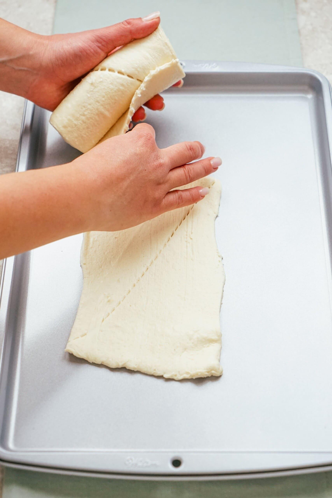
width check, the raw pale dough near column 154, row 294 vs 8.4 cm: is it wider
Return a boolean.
true
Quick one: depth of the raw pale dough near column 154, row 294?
approximately 59.2 cm
